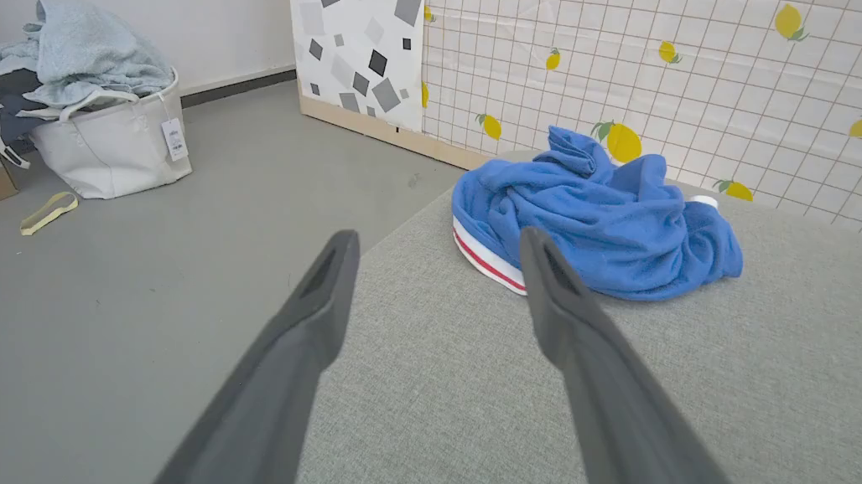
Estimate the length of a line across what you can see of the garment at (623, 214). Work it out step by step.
True span ≈ 20.2 cm
Opposite edges: (451, 206), (726, 220)
Span in pixels = √((726 - 451)² + (220 - 206)²) = 275 px
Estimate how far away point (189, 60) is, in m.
1.51
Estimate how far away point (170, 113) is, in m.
1.06
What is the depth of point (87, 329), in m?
0.72
